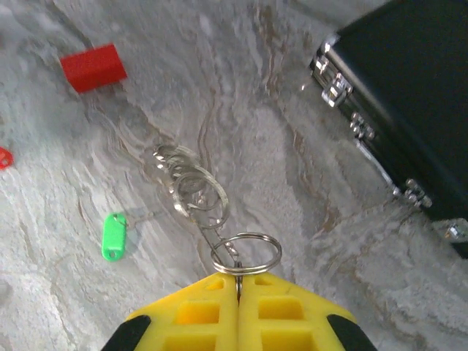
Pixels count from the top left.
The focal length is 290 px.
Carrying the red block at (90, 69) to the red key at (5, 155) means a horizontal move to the left in the frame.
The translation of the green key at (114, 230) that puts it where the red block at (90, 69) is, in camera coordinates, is 3.3 cm to the left, 17.2 cm up and 1.5 cm forward.
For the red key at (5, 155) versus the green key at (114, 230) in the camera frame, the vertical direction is up.
